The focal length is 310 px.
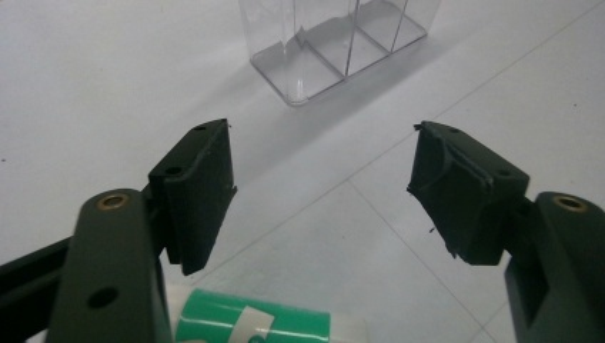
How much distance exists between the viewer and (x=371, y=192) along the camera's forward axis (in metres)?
0.17

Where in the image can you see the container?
[343,43]

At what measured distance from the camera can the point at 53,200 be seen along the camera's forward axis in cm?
16.6

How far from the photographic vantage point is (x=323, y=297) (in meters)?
0.14

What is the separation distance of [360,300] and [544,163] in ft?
0.44

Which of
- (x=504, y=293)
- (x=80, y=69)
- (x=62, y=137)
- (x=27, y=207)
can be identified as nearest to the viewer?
(x=504, y=293)

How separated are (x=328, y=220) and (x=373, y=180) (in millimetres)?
34

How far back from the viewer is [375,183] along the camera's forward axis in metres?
0.17

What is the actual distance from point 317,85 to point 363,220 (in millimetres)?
95

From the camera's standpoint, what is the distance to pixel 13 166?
17.6 centimetres

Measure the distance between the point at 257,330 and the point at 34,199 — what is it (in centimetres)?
14.5

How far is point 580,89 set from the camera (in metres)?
0.20

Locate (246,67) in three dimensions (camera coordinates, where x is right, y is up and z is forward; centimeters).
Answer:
(-4.0, 7.3, 21.6)

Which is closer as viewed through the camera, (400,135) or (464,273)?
(464,273)

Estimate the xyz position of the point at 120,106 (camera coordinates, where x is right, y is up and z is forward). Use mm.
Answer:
(-118, 42, 199)

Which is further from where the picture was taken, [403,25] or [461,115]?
[403,25]

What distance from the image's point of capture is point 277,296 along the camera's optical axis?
141mm

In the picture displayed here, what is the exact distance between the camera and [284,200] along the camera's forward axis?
16.5cm
